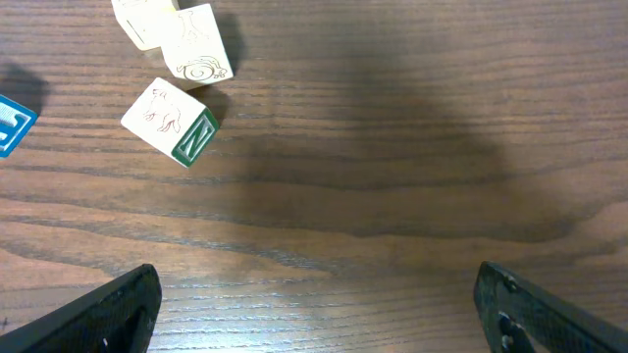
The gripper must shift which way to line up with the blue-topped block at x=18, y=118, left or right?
left

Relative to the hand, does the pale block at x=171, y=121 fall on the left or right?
left

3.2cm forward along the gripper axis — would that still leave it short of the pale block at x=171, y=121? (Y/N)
Y

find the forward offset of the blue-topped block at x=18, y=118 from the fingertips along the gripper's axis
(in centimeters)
about 9.4cm

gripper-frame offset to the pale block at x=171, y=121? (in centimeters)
left: 6.8cm, up: 3.1cm and forward: 7.8cm

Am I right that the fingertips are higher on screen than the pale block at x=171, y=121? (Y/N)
N

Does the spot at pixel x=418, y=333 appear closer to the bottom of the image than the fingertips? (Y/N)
Y

